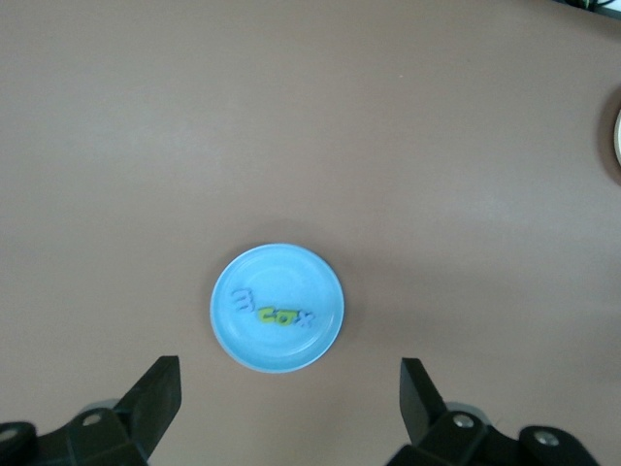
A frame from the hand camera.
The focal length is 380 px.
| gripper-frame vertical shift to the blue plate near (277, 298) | 7 centimeters down |
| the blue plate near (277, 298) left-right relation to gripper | left |
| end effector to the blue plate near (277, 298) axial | 42 centimeters |
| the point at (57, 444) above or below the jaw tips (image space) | below |
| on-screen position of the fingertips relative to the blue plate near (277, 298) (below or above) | below |
